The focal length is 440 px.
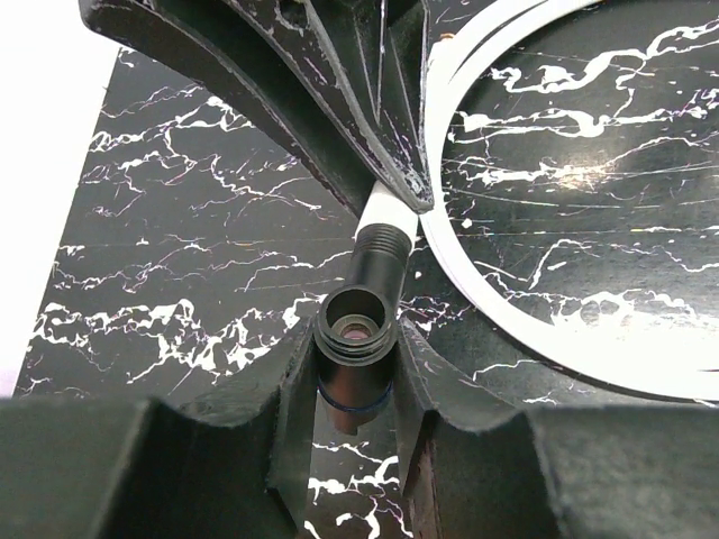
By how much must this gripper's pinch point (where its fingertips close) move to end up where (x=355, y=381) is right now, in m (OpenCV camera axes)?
(0.000, 0.011, -0.027)

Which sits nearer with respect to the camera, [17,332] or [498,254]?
[498,254]

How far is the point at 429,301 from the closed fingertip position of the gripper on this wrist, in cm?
15.6

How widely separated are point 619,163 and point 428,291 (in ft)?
0.477

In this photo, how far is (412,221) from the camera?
165 mm

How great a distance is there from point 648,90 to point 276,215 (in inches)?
11.07

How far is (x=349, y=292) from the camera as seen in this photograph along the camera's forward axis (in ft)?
0.411

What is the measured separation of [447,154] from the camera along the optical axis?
32.4 cm

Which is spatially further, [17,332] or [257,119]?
[17,332]

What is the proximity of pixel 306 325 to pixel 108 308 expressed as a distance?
1.193 ft

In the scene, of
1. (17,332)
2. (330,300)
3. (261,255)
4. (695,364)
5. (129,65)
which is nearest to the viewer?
(330,300)

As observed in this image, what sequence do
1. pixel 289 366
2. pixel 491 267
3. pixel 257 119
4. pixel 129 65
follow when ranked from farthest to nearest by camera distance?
pixel 129 65
pixel 491 267
pixel 257 119
pixel 289 366

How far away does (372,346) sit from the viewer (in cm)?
11.6

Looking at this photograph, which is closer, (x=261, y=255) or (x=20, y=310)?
(x=261, y=255)

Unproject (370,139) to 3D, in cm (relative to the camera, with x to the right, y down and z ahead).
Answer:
(0.3, -4.5, 14.6)

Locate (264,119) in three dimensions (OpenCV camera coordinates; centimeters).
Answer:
(-3.5, -5.6, 15.9)

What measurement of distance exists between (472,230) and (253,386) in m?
0.238

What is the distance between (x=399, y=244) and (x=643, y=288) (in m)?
0.178

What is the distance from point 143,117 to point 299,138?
0.413 meters

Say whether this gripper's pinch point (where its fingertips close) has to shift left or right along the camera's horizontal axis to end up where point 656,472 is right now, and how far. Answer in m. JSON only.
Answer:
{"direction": "right", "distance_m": 0.023}

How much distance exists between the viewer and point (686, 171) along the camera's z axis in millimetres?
258

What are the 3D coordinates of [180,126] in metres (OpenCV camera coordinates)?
(-0.189, -0.155, 0.456)

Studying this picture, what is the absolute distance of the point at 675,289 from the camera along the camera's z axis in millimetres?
243

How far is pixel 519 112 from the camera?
1.019 feet

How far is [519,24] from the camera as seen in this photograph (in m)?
0.315

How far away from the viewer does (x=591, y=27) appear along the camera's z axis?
30.8 cm

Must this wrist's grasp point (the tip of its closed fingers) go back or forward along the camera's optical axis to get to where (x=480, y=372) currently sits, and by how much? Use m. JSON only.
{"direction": "forward", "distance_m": 0.122}
